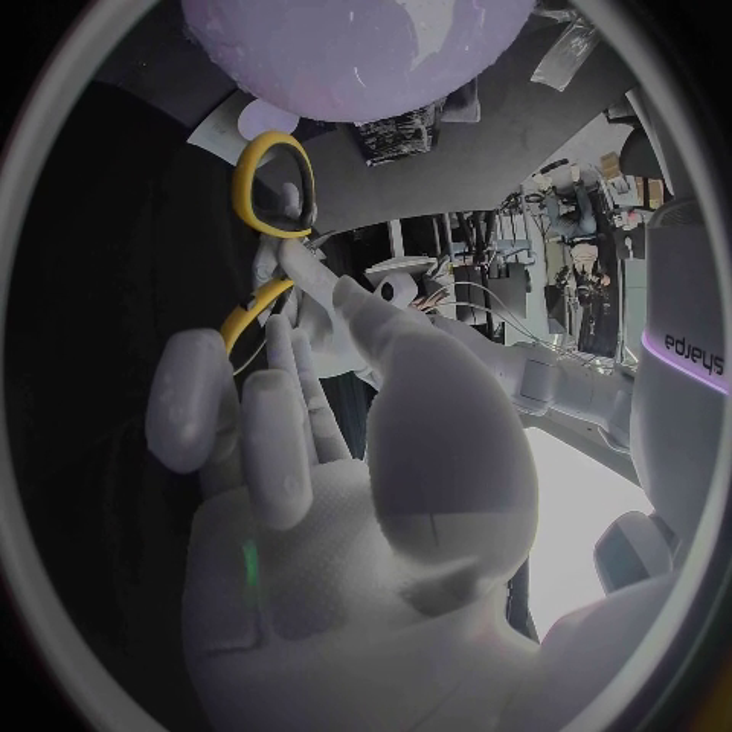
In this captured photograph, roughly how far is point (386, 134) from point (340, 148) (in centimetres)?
8.3

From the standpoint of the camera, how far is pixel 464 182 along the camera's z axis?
1.274ft

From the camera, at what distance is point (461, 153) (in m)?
0.296

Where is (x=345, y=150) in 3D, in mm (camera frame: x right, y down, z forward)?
(-26, -304, 289)

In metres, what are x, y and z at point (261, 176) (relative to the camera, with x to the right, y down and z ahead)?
(-0.179, -0.274, 0.289)

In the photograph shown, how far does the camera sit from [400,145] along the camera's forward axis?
0.926 ft

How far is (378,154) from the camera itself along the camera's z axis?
0.306 meters

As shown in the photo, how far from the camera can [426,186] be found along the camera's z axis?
0.414 m

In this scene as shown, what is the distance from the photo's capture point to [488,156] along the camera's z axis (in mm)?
290

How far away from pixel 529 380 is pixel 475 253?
56.1 centimetres

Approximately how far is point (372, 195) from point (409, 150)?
15.9 centimetres

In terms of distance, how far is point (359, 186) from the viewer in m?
0.399

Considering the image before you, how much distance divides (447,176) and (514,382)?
394mm

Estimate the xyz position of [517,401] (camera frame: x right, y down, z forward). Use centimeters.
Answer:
(33.5, 6.3, 36.0)

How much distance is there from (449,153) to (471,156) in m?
0.054

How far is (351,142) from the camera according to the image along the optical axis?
10.73 inches

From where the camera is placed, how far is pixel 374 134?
249 mm
